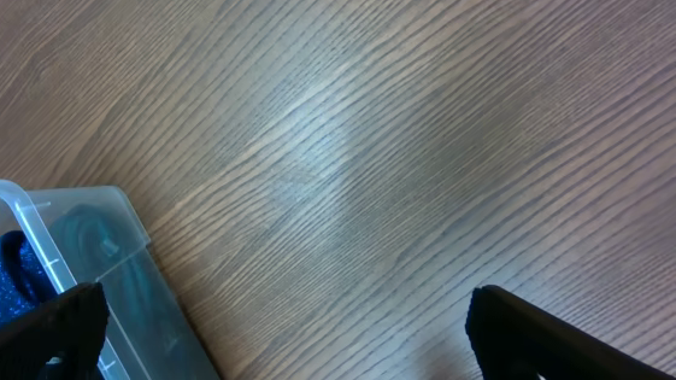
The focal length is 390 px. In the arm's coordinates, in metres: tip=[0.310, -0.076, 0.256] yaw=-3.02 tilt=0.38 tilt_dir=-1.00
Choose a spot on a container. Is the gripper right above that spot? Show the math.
Container: at (152, 349)
Going straight down, the gripper lands at: (339, 174)
Error right in the picture ≈ -0.161 m
Error up in the picture ≈ -0.155 m
Picture right, in the arm's axes = (cos(yaw), sin(yaw)) = (cos(-3.02), sin(-3.02)) = (-0.993, -0.121)
Picture up, in the arm's axes = (-sin(yaw), cos(yaw)) = (0.121, -0.993)
Move = error right · picture right + error up · picture up = -0.161 · (-0.993, -0.121) + (-0.155) · (0.121, -0.993) = (0.141, 0.173) m
New position = tip + move = (0.310, -0.076) + (0.141, 0.173) = (0.451, 0.097) m
Length of the move = √(0.141² + 0.173²) = 0.223 m
Lined up (within 0.02 m)? 0.223 ≥ 0.02, so no
